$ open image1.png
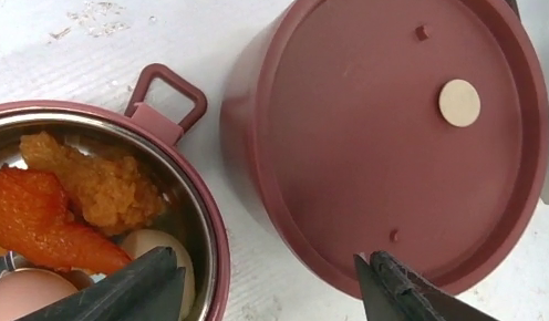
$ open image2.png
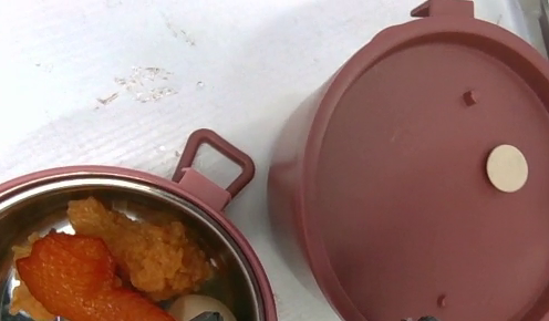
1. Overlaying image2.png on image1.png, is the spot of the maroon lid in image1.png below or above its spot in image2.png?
Above
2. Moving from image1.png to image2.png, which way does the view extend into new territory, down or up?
Up
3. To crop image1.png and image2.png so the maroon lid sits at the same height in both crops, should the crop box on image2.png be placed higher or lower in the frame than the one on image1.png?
Lower
